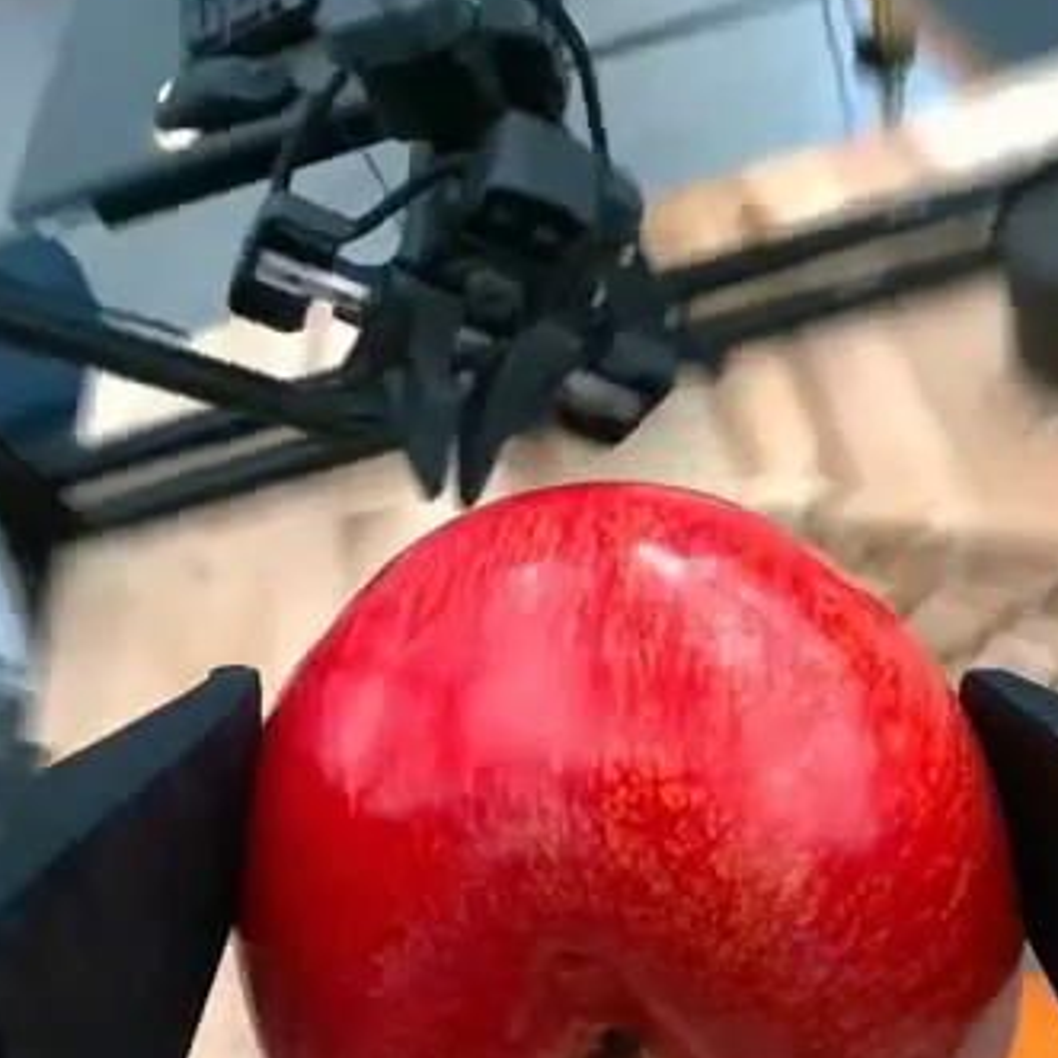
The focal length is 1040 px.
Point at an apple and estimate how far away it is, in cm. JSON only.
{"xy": [634, 874], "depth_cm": 7.7}
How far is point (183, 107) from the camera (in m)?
0.832
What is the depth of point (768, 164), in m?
0.740
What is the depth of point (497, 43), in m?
0.415
